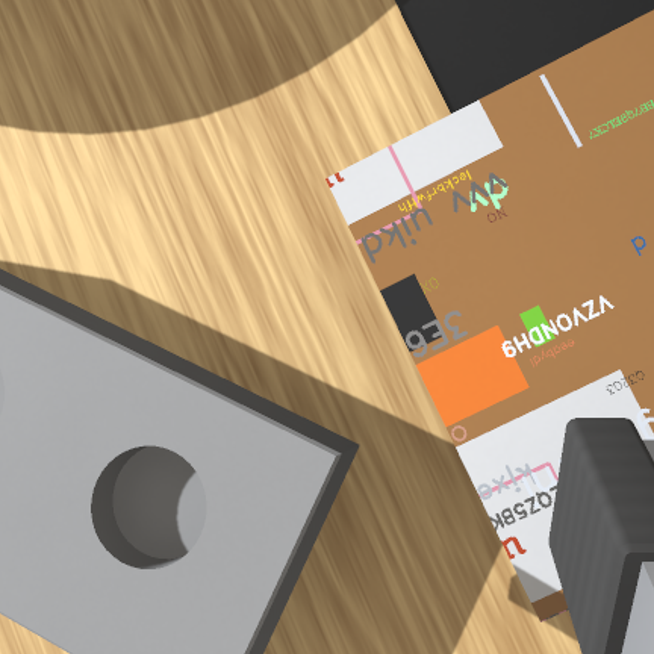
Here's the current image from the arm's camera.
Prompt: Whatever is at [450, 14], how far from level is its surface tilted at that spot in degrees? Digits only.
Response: 0

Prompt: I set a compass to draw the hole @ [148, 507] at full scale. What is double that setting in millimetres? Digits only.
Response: 17

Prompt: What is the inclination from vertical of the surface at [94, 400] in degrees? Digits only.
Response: 90

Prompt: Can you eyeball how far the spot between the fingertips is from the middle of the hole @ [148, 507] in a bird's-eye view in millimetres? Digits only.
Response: 23

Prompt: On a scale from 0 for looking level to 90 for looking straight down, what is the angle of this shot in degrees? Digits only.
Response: 78

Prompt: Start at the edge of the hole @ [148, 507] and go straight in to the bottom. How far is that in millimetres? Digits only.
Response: 7

